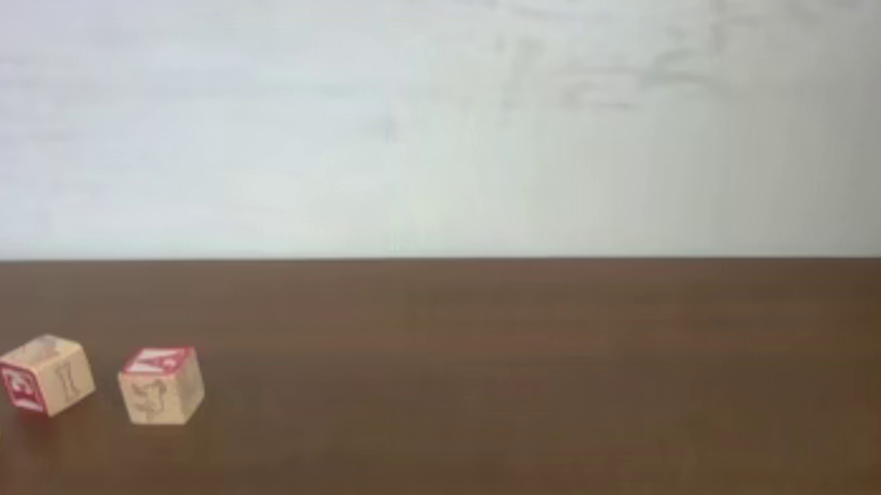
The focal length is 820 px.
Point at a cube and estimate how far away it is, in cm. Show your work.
Location: (162, 385)
Endpoints: (161, 347), (161, 423)
Size in pixels = 423 - 347 = 76 px
Real size ≈ 4.0 cm
Depth = focal length * real size / size in pixels = 820 * 4.0 / 76 = 43.2 cm
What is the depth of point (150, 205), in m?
0.606
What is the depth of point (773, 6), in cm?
54.4
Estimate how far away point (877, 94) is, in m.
0.575
